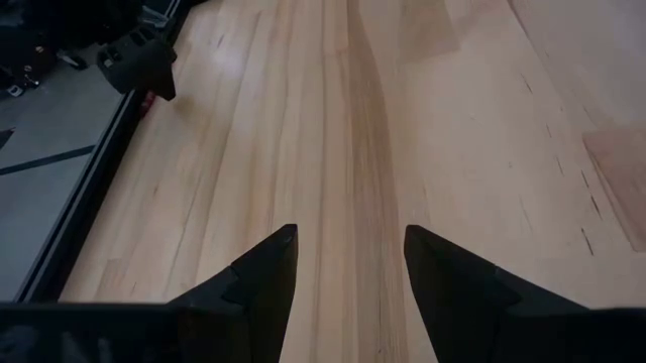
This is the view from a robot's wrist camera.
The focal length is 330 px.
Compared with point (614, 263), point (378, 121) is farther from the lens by 10 cm.
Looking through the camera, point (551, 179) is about 18 cm away.
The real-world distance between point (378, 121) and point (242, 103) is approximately 14 cm.
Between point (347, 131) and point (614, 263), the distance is 17 cm.
